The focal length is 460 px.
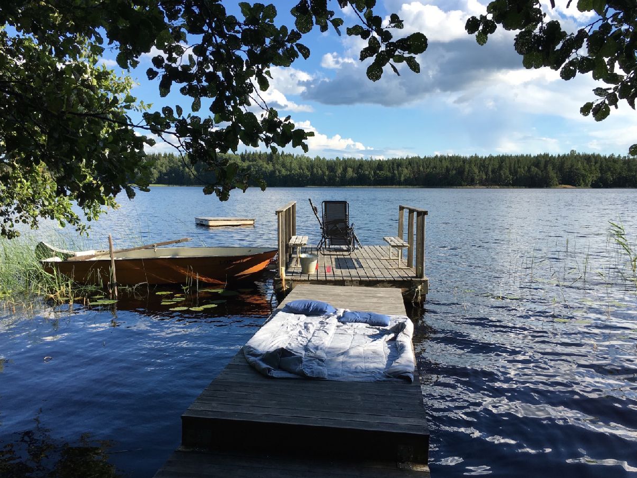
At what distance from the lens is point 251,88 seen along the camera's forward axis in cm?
198

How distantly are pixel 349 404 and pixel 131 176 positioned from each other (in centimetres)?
200

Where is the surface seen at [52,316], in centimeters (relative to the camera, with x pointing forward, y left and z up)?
(749, 437, -128)

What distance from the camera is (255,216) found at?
29798mm

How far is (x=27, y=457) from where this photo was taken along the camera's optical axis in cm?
356

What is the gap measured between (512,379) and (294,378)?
2.83m

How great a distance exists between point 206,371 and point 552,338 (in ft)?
15.4

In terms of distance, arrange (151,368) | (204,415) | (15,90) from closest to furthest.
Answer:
(204,415) → (15,90) → (151,368)

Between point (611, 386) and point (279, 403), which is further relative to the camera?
point (611, 386)

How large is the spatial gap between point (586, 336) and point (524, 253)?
326 inches

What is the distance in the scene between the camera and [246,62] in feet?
6.53

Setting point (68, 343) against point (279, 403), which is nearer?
point (279, 403)

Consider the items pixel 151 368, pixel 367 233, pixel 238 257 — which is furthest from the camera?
pixel 367 233

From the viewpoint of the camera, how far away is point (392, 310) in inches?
225

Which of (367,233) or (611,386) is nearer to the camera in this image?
(611,386)

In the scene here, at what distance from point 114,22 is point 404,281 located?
623 centimetres

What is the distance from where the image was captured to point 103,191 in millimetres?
2735

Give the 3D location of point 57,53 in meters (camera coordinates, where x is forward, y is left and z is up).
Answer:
(3.20, 1.83, 1.30)

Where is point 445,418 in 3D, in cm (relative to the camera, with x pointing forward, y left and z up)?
(420, -117, -166)

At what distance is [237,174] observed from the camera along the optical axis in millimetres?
2170

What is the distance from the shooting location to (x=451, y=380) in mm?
5043

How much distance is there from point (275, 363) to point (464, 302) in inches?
224

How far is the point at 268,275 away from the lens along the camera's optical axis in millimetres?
11164
